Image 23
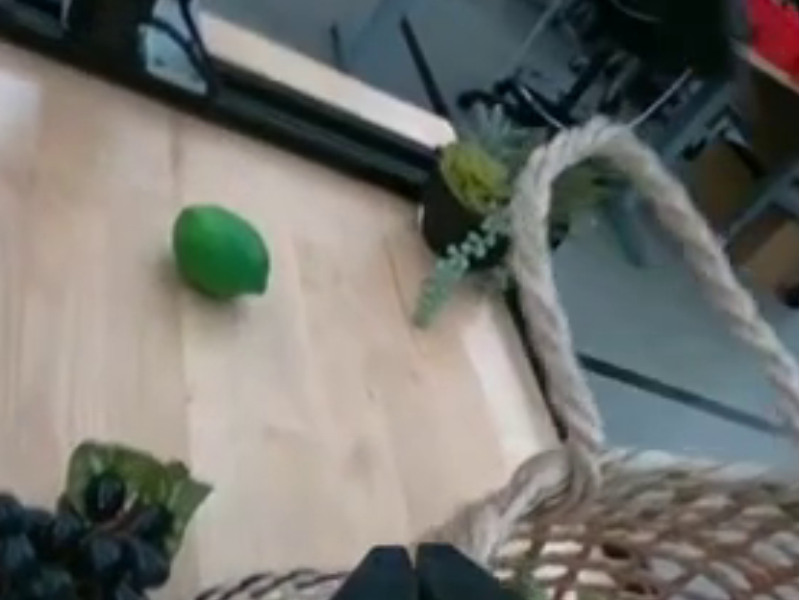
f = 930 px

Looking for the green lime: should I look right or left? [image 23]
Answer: left
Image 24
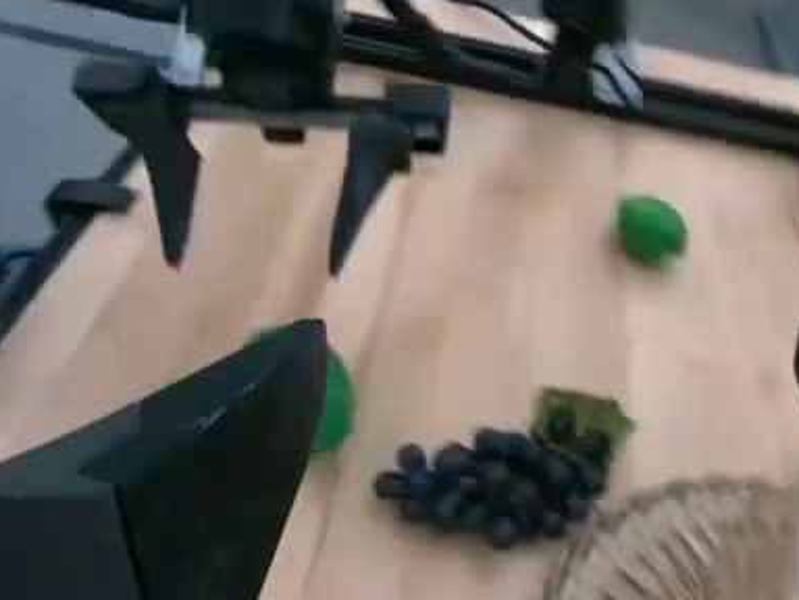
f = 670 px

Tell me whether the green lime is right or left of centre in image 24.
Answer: right
